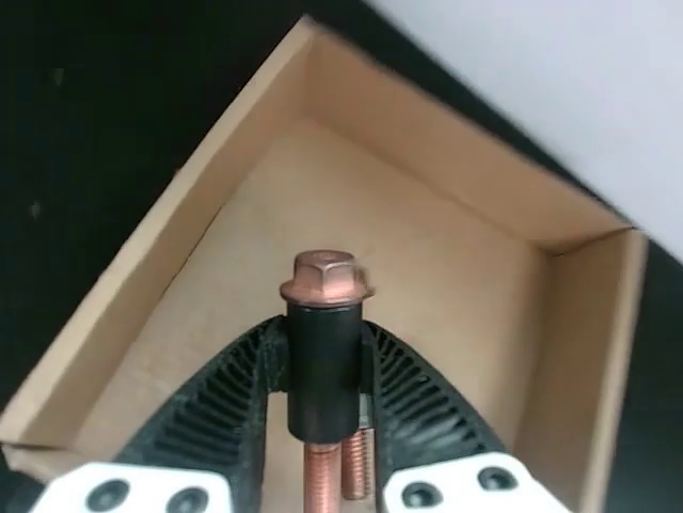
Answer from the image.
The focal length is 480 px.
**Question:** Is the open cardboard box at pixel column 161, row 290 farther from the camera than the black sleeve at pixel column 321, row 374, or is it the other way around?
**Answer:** The open cardboard box.

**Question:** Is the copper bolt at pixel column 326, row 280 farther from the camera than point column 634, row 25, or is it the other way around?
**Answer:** Point column 634, row 25.

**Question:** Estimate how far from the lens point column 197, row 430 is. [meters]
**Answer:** Approximately 0.090 m.

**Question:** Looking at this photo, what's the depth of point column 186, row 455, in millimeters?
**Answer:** Approximately 84 mm.

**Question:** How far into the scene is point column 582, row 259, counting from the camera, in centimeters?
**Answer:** Approximately 21.2 cm.

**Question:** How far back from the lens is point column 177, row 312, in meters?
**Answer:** Approximately 0.174 m.

